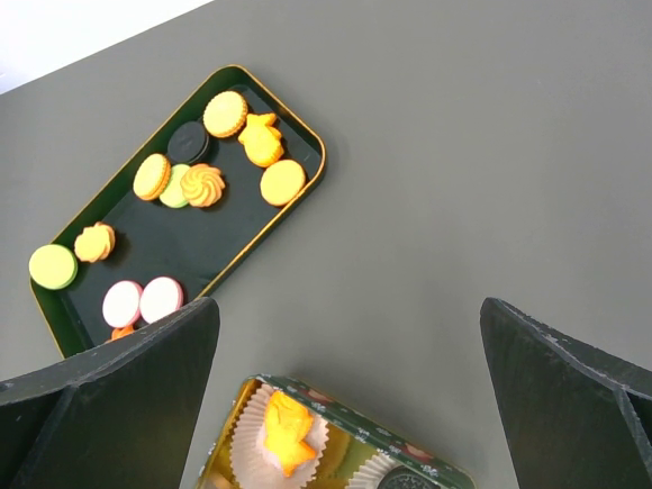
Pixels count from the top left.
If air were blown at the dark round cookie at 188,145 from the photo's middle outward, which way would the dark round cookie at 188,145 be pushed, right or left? left
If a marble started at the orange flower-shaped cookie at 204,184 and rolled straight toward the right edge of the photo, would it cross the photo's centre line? yes
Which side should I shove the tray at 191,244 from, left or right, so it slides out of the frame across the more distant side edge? left
